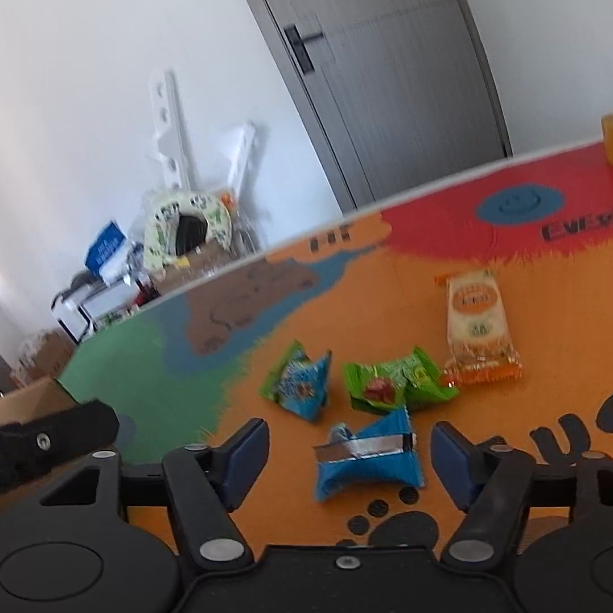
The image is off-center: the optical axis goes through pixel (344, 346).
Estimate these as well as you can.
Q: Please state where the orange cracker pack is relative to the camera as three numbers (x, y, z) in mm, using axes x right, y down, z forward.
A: (80, -2, 254)
